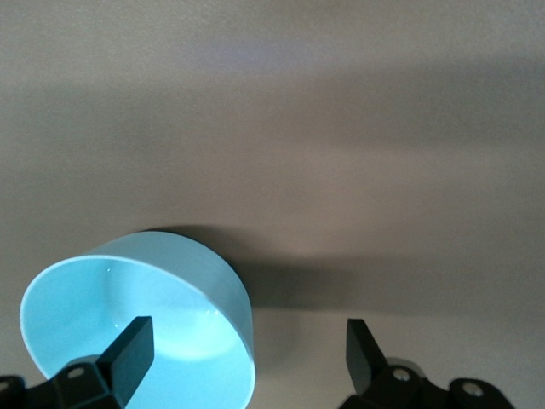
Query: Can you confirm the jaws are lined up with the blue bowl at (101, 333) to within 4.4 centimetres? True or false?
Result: False.
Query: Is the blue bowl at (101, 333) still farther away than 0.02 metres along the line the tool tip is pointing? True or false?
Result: True.
